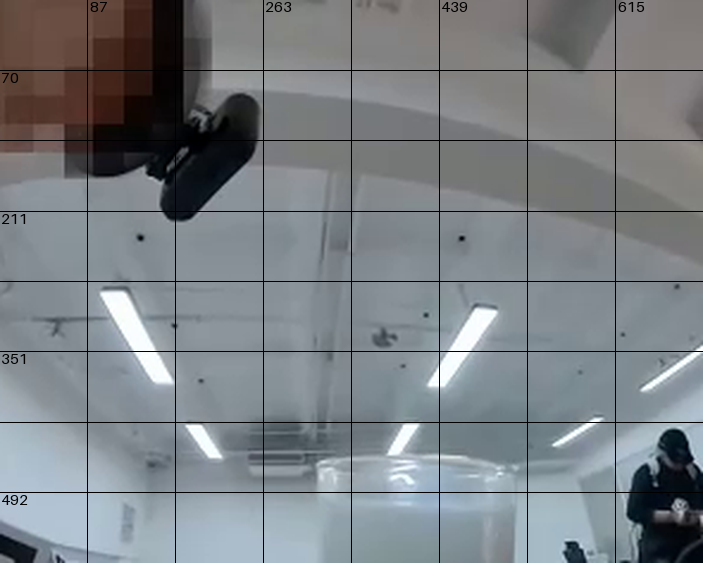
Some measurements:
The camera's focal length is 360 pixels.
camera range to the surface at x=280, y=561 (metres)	4.54
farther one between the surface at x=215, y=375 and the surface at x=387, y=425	surface at x=387, y=425
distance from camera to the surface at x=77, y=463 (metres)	3.72
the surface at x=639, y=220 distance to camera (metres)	1.13
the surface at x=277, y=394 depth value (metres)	4.48
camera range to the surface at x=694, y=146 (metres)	2.23
